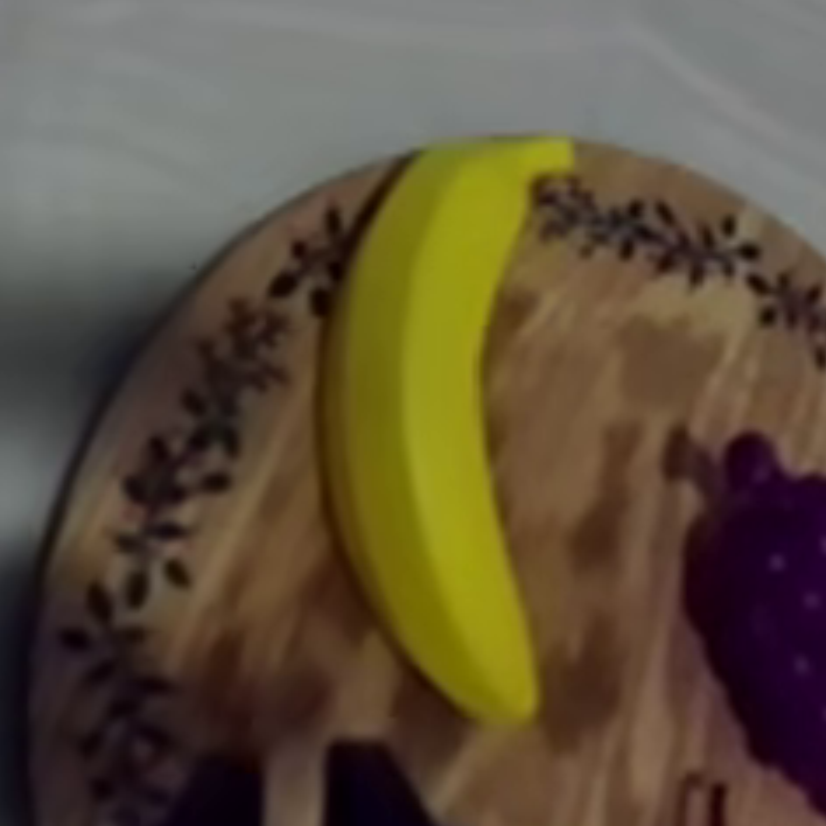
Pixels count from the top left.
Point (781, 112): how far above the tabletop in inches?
roughly 0.0 inches
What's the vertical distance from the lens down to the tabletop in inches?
roughly 11.7 inches
